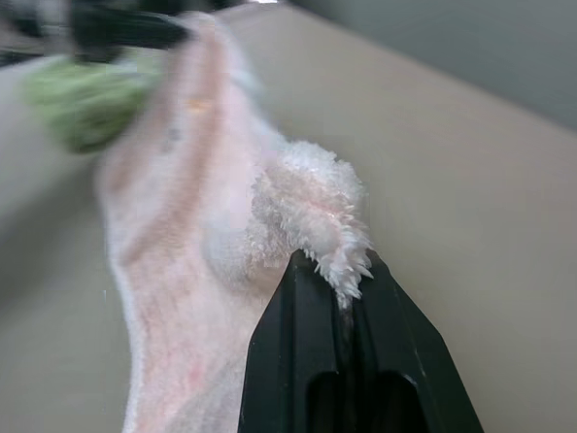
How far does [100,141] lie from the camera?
0.455 meters

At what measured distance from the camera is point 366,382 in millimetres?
63

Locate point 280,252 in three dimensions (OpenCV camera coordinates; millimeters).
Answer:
(-2, 10, 102)

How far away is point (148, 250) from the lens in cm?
29.5

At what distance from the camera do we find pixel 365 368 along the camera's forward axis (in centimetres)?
6.3

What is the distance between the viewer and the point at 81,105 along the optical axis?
17.28 inches

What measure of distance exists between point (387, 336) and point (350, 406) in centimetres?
1.4

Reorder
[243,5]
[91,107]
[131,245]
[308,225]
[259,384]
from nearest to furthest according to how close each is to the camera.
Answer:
[259,384]
[308,225]
[131,245]
[91,107]
[243,5]

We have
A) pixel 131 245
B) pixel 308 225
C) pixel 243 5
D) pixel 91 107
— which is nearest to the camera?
pixel 308 225

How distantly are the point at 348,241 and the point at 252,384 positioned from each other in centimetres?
3.3

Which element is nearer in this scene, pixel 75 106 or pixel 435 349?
pixel 435 349

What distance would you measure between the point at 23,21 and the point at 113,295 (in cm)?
24.1

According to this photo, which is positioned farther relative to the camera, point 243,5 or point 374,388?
point 243,5

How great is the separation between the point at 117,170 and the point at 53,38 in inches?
5.19

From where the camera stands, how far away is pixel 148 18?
33.1 centimetres

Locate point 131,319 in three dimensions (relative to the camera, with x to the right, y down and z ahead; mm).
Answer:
(-116, 77, 285)

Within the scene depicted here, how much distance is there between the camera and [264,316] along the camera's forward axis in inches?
2.70

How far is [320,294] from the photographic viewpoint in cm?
7.0

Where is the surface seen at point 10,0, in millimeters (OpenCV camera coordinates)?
(-226, -176, 309)

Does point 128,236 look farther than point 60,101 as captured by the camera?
No

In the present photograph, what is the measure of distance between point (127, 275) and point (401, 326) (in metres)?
0.277

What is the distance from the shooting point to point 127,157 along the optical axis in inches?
16.12
